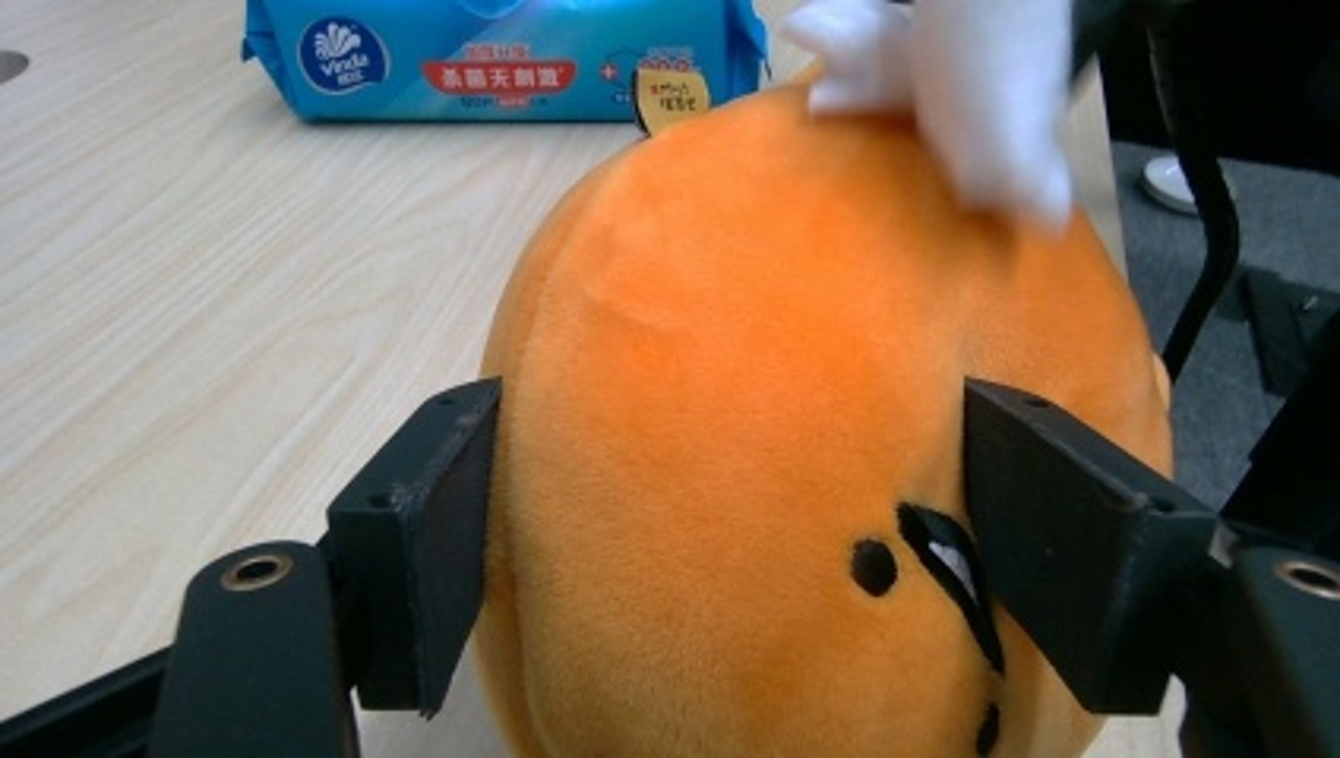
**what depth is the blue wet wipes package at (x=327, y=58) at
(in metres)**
0.269 m

